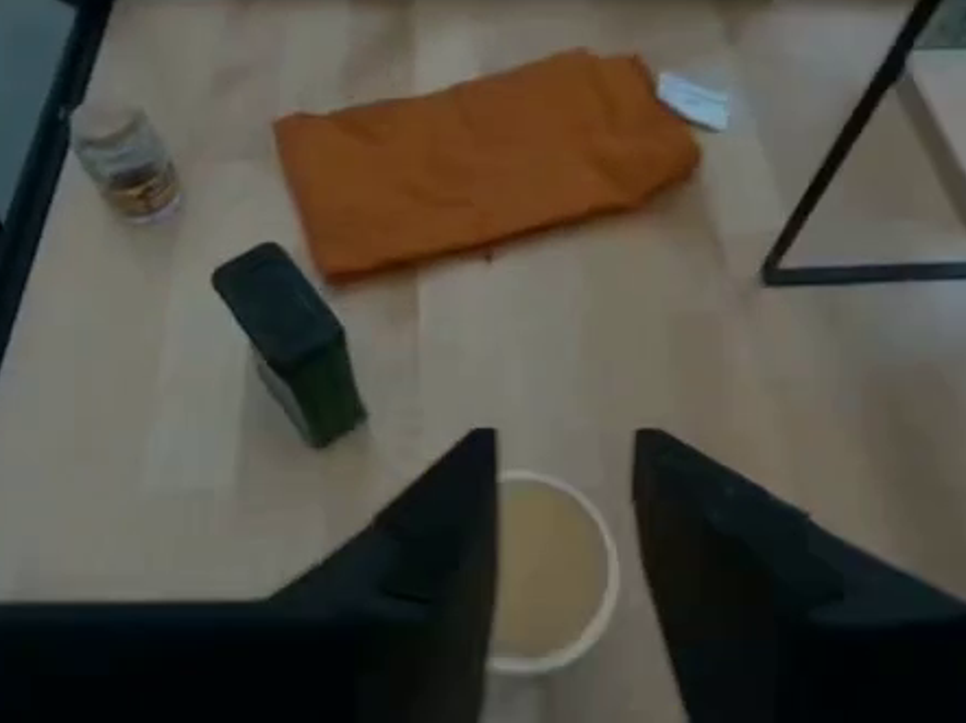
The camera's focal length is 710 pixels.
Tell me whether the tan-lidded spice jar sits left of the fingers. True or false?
True.

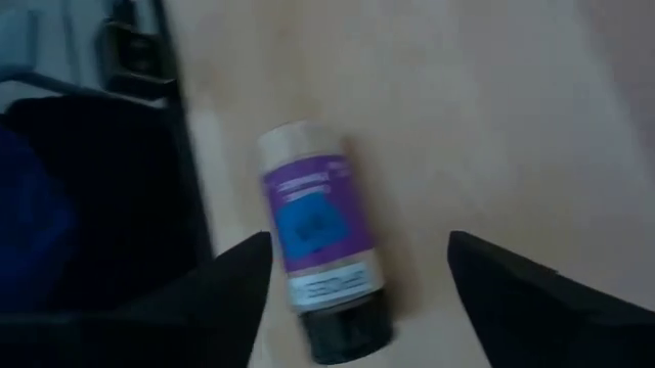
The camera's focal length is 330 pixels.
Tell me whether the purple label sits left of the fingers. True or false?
True.

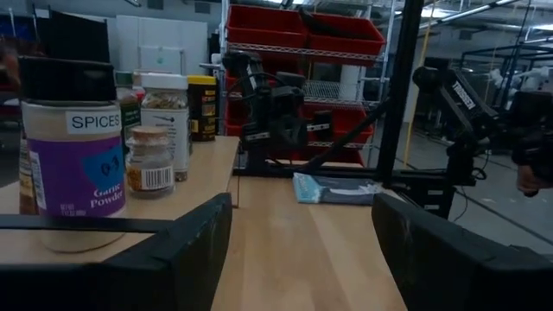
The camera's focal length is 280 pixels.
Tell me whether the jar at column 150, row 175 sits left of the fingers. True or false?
True.

